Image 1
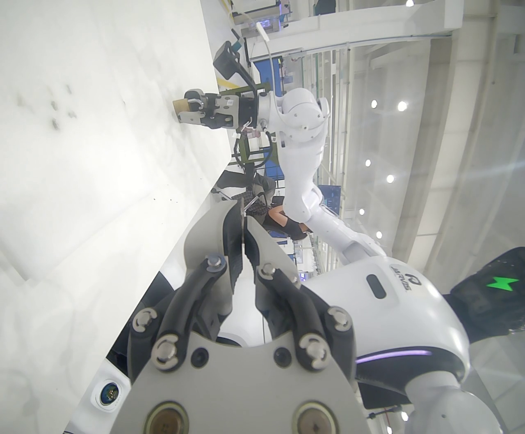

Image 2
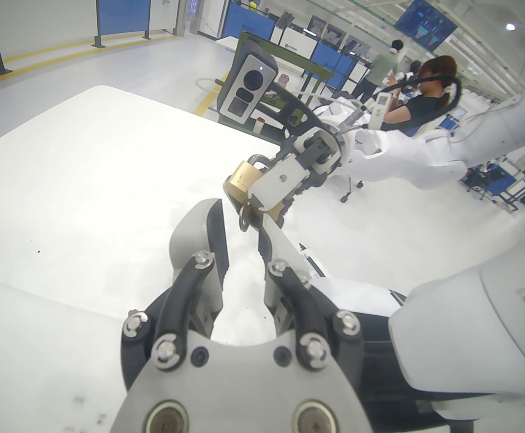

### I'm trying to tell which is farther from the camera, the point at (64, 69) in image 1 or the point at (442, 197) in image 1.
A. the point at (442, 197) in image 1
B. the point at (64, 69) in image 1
A.

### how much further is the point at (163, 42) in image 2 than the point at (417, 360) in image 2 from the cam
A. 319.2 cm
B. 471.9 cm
A.

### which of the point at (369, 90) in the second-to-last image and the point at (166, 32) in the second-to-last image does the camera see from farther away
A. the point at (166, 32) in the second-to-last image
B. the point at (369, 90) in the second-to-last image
B.

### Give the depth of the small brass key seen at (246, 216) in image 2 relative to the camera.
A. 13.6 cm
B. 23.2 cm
A.

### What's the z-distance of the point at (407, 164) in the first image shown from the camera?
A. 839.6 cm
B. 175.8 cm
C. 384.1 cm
C.

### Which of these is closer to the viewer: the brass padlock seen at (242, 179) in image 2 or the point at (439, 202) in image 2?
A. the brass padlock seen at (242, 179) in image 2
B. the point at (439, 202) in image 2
A.

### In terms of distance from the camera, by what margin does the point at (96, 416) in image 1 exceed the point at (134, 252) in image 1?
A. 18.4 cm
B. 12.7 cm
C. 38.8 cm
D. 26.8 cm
B.

